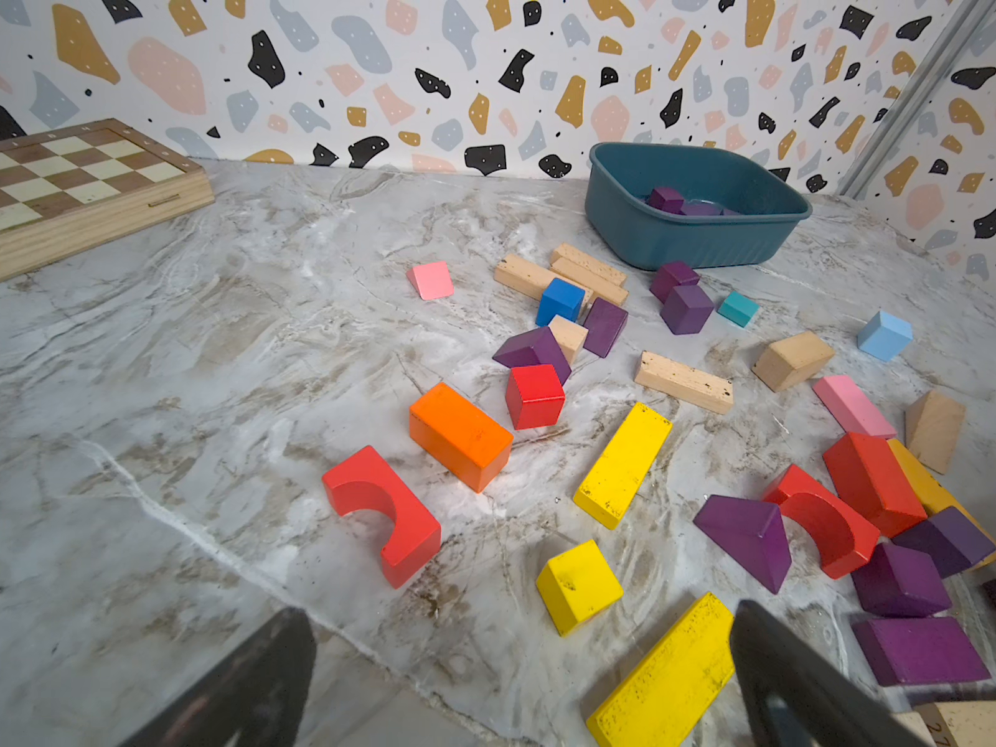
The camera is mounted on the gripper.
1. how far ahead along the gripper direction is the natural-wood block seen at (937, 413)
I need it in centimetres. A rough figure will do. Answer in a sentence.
In the gripper's forward direction, the gap from the tips to the natural-wood block seen at (937, 413) measures 24 centimetres.
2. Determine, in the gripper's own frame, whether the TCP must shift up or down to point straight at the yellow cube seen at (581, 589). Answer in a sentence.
In the gripper frame, the vertical direction toward the yellow cube seen at (581, 589) is down.
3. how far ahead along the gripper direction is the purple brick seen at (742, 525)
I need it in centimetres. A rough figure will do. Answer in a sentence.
In the gripper's forward direction, the gap from the tips to the purple brick seen at (742, 525) measures 12 centimetres.
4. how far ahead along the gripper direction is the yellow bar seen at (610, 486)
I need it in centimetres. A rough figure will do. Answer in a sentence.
In the gripper's forward direction, the gap from the tips to the yellow bar seen at (610, 486) measures 13 centimetres.
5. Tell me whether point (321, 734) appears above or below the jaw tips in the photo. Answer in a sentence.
Point (321, 734) appears below the jaw tips in the photo.
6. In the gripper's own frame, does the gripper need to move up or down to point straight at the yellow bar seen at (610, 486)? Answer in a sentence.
In the tool frame, pointing straight at the yellow bar seen at (610, 486) requires the gripper to move down.
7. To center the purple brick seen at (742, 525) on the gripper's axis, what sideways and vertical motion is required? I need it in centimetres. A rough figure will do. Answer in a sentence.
In the gripper's own frame, pointing the fingers straight at the purple brick seen at (742, 525) calls for a shift of 13 centimetres right and 9 centimetres down.
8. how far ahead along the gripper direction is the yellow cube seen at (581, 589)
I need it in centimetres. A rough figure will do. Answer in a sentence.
In the gripper's forward direction, the gap from the tips to the yellow cube seen at (581, 589) measures 7 centimetres.
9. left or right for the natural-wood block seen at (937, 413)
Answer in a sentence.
To grasp the natural-wood block seen at (937, 413), the jaws have to slide right.
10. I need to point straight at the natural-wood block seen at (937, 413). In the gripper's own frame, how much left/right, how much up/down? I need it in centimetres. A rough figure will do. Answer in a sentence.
The sideways and vertical offset from the gripper's axis to the natural-wood block seen at (937, 413) is 34 centimetres right and 9 centimetres down.
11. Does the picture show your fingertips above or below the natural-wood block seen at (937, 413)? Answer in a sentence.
The fingertips appear below the natural-wood block seen at (937, 413) in the picture.
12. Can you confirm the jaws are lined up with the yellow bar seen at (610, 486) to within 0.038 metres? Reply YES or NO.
NO.
